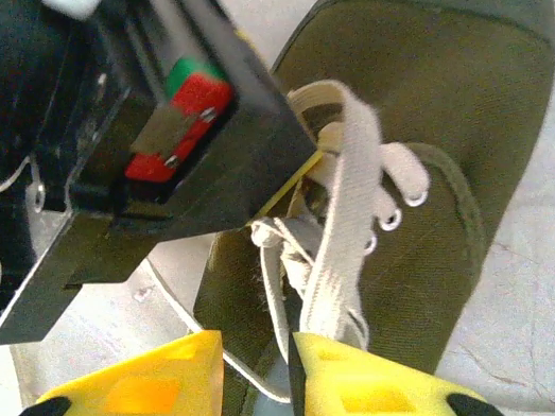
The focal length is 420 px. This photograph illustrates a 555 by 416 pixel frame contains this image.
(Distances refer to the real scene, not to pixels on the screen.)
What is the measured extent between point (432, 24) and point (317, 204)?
0.081 metres

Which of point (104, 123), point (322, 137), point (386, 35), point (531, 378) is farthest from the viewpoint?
point (531, 378)

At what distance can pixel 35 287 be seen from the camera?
0.068 m

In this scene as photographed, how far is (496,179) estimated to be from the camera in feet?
0.476

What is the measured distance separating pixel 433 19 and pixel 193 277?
0.471 feet

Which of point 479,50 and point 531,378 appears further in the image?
point 531,378

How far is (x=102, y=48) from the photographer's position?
5.8 centimetres

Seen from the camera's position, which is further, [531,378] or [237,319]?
[531,378]

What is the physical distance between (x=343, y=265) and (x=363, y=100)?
6.9cm

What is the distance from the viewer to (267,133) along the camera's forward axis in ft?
0.212

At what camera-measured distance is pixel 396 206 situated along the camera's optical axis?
13.6 centimetres

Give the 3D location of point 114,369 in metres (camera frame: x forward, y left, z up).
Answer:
(0.072, 0.029, -0.028)

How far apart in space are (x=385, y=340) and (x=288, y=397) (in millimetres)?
38

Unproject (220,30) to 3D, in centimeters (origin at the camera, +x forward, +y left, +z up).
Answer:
(7.2, 1.0, 3.1)

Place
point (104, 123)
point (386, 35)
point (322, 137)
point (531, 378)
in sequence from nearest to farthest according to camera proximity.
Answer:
point (104, 123) → point (322, 137) → point (386, 35) → point (531, 378)

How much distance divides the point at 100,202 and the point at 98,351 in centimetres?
15.9

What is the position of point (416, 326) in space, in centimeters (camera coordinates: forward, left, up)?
(13.4, -4.3, -3.7)

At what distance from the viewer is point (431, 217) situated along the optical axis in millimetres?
138

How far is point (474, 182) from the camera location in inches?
5.66

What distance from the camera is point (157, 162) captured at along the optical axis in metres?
0.063

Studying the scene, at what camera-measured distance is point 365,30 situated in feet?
0.505

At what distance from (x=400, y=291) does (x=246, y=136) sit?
0.091 meters
